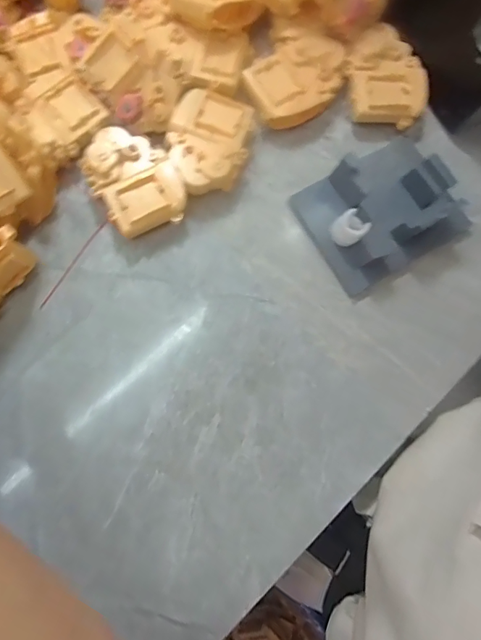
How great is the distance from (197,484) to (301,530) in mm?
92

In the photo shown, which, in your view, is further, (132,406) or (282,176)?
(282,176)

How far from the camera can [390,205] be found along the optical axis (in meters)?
0.402

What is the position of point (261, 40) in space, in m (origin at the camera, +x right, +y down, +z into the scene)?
(0.022, -0.300, 0.420)

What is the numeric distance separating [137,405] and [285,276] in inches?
6.82

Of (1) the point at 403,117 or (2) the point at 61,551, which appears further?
(1) the point at 403,117

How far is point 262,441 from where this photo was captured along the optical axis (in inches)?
14.50

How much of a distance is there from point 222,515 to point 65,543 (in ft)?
0.408

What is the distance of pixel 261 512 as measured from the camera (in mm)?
365

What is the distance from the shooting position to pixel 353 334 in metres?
0.393

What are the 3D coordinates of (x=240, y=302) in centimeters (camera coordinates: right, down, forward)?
(-0.2, -1.8, 38.4)

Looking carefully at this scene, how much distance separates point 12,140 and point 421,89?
1.229ft

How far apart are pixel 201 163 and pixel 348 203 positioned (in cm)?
14.5

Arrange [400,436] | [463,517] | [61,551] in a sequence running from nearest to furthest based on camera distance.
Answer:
1. [463,517]
2. [61,551]
3. [400,436]

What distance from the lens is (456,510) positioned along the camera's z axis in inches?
11.45

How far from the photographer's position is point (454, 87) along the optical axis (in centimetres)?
40.3

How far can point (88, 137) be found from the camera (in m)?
0.356

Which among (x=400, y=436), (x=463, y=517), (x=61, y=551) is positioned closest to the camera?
(x=463, y=517)

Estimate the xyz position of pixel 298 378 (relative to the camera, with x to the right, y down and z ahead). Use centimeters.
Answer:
(4.7, 4.7, 38.1)

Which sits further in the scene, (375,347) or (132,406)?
(375,347)

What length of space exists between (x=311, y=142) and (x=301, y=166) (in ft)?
0.097

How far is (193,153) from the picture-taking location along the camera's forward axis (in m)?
0.361

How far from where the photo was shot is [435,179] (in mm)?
372
